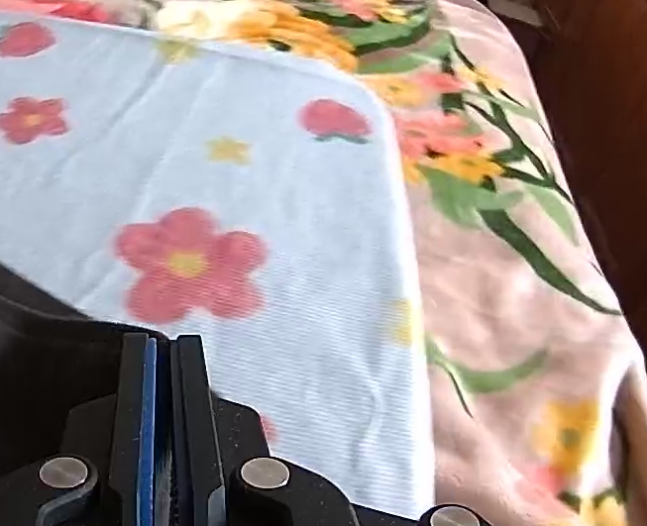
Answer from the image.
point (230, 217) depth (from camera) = 20.5 cm.
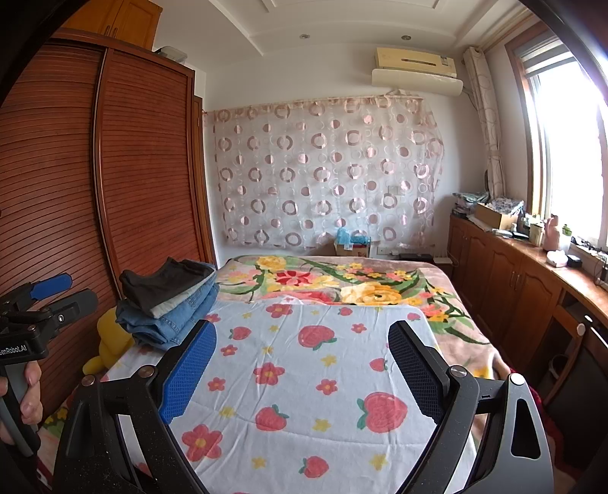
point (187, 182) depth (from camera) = 125.8 cm.
